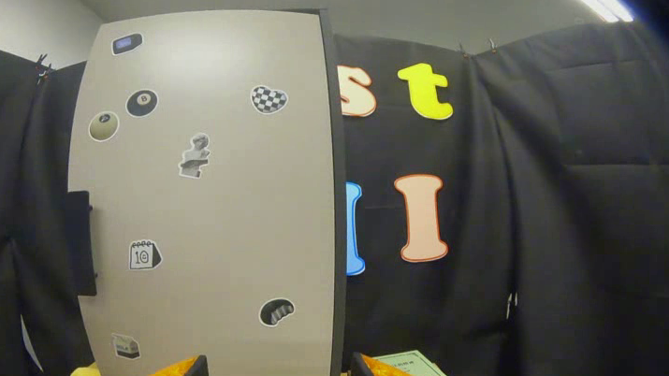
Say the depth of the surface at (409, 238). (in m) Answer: 0.929
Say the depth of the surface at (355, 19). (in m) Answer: 1.174
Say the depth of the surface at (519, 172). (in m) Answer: 0.906
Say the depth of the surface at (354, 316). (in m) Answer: 0.843
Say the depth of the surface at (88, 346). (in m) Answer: 0.569
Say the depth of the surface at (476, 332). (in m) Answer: 0.837
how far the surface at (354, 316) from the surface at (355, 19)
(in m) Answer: 1.364
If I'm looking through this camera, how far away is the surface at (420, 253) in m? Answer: 0.924
